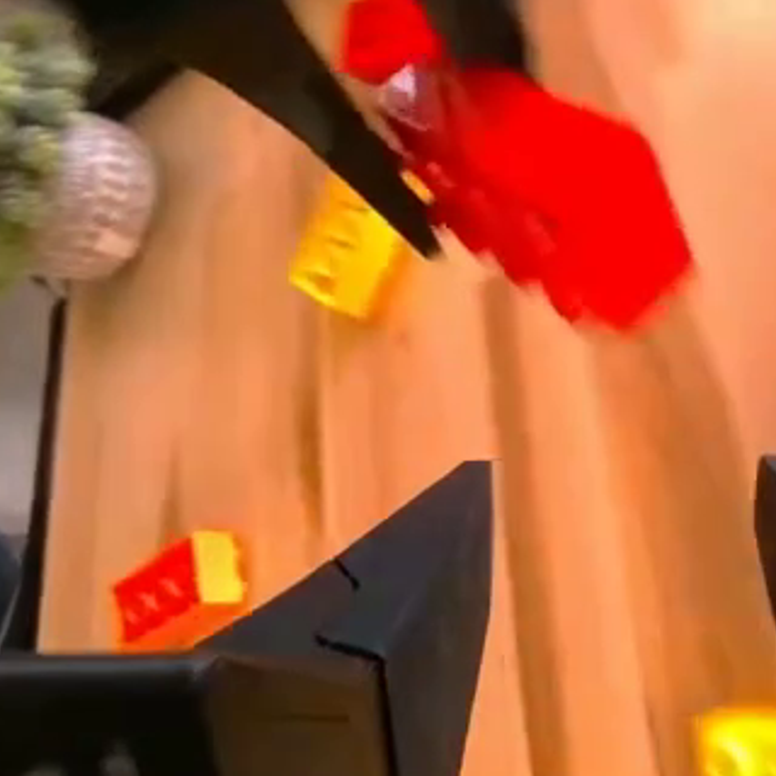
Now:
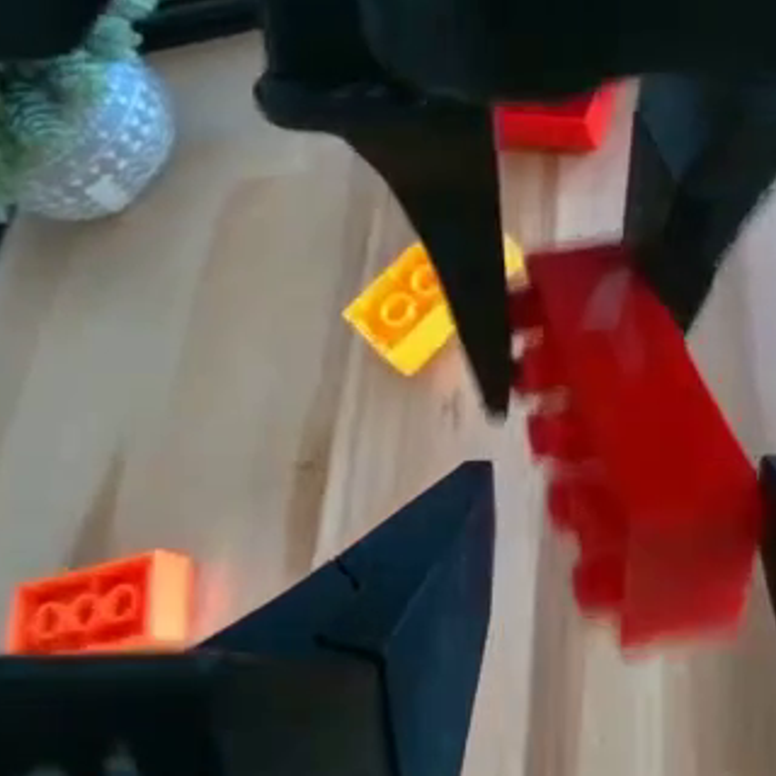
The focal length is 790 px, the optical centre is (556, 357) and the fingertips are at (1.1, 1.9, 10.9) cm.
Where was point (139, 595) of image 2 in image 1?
[191, 572]
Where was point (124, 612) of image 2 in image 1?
[185, 588]
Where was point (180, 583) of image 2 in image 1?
[225, 554]
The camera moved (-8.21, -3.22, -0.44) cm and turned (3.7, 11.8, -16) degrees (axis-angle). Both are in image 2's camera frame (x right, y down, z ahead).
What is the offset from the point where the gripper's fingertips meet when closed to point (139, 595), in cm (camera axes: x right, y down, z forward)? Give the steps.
In image 1: (191, 572)
Lens distortion: small
Without the rotation = (191, 572) rotated by (-3.7, -11.8, 16) degrees = (-101, 509)
Shift in x = -101 - 139 = -240 px
Pixels from centre = -101 - 556 = -657 px
Depth = (focal length * move right - pixels from centre * move ahead) / shift = (790 * (-8.21) - (-657) * (-0.44)) / (-240) = (-6485.9 - 289.08) / (-240) = -6774.98 / (-240) = 28.2 cm
Right of the camera ≈ -15.1 cm
Down from the camera ≈ 8.6 cm
Offset = (right, down, depth) - fingertips = (-15.1, 8.6, 28.2) - (1.1, 1.9, 10.9) = (-16.2, 6.7, 17.3) cm
Would the fingertips close on that exact spot? no
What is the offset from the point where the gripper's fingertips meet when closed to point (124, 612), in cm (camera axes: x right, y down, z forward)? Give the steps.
In image 1: (185, 588)
Lens distortion: small
Without the rotation = (185, 588) rotated by (-3.7, -11.8, 16) degrees = (-115, 526)
Shift in x = -115 - 124 = -239 px
Pixels from centre = -115 - 556 = -671 px
Depth = (focal length * move right - pixels from centre * move ahead) / shift = (790 * (-8.21) - (-671) * (-0.44)) / (-239) = (-6485.9 - 295.24) / (-239) = -6781.14 / (-239) = 28.4 cm
Right of the camera ≈ -15.7 cm
Down from the camera ≈ 9.3 cm
Offset = (right, down, depth) - fingertips = (-15.7, 9.3, 28.4) - (1.1, 1.9, 10.9) = (-16.8, 7.4, 17.5) cm
Would the fingertips close on that exact spot? no
